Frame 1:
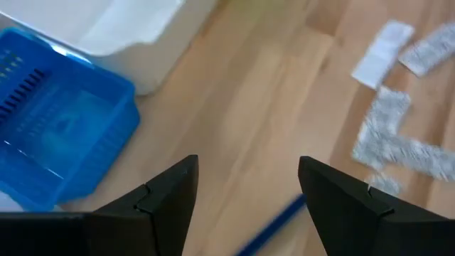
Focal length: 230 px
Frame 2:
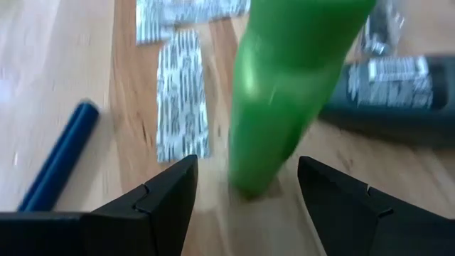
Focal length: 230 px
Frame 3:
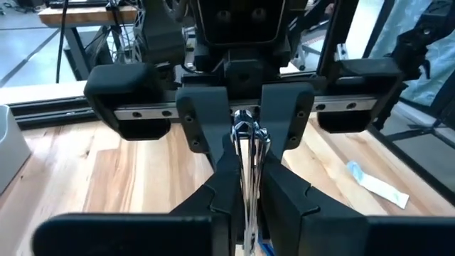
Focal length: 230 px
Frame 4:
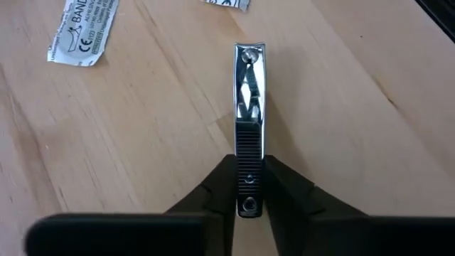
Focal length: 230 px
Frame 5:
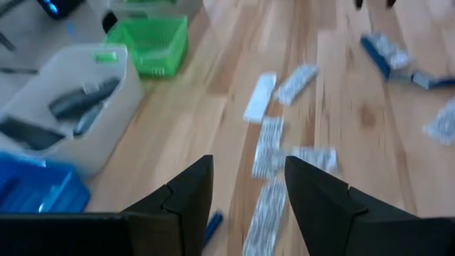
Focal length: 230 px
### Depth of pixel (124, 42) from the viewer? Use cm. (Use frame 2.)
16.5 cm

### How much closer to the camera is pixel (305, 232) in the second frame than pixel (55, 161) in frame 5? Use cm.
15.8 cm

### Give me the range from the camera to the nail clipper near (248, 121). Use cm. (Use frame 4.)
9.6 cm

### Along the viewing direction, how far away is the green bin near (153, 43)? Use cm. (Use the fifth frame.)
47.7 cm

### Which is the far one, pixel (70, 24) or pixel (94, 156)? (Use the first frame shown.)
pixel (70, 24)

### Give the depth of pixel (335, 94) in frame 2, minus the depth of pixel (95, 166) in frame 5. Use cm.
-18.8 cm

